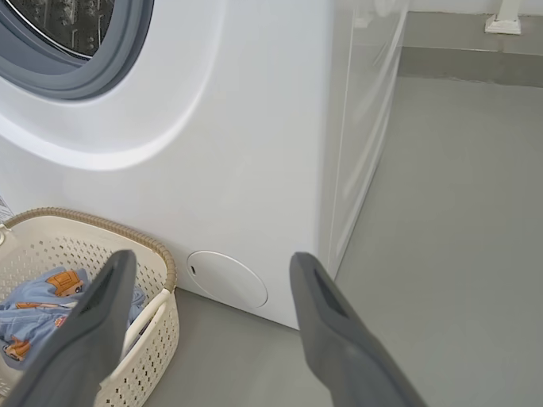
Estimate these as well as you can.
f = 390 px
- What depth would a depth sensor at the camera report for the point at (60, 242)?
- 0.516 m
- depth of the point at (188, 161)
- 0.350 m
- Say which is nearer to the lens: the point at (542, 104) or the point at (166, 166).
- the point at (166, 166)
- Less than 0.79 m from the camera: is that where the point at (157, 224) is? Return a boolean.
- true
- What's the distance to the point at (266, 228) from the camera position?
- 0.370 m
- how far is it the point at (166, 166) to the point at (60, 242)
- 0.265 m
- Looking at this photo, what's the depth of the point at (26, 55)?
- 0.392 m
